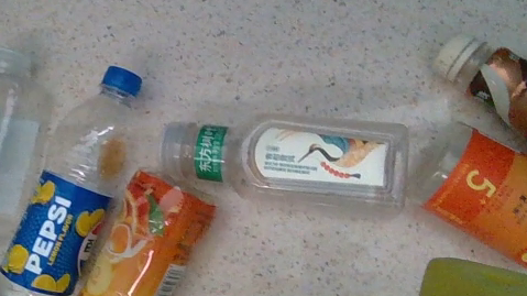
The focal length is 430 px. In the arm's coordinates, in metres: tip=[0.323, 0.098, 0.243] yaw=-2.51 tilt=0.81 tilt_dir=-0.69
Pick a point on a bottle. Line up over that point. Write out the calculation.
Bottle: pixel (504, 80)
Spot straight below the gripper: (288, 269)
Error right in the picture ≈ 0.144 m
Error up in the picture ≈ 0.110 m
Picture right, in the arm's axes = (cos(yaw), sin(yaw)) = (cos(-2.51), sin(-2.51)) = (-0.807, -0.590)
Picture up, in the arm's axes = (-sin(yaw), cos(yaw)) = (0.590, -0.807)
Move = error right × picture right + error up × picture up = 0.144 × (-0.807, -0.590) + 0.110 × (0.590, -0.807) = (-0.051, -0.174) m
Target = tip + move = (0.323, 0.098) + (-0.051, -0.174) = (0.272, -0.076) m
Distance to move = √((-0.051)² + (-0.174)²) = 0.181 m
Lined up already (within 0.02 m)? 0.181 ≥ 0.02, so no
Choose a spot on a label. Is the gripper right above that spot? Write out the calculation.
Label: pixel (495, 193)
Spot straight below the gripper: (288, 269)
Error right in the picture ≈ 0.119 m
Error up in the picture ≈ 0.038 m
Picture right, in the arm's axes = (cos(yaw), sin(yaw)) = (cos(-2.51), sin(-2.51)) = (-0.807, -0.590)
Picture up, in the arm's axes = (-sin(yaw), cos(yaw)) = (0.590, -0.807)
Move = error right × picture right + error up × picture up = 0.119 × (-0.807, -0.590) + 0.038 × (0.590, -0.807) = (-0.074, -0.101) m
Target = tip + move = (0.323, 0.098) + (-0.074, -0.101) = (0.249, -0.003) m
Distance to move = √((-0.074)² + (-0.101)²) = 0.125 m
Lined up (within 0.02 m)? 0.125 ≥ 0.02, so no
